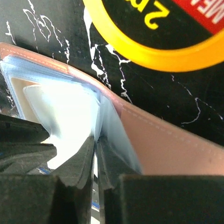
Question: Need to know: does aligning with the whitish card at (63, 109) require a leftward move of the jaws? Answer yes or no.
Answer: yes

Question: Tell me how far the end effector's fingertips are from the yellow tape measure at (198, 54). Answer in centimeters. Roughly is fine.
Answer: 10

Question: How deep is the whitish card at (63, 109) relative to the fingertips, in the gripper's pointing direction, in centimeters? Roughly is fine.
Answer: 1

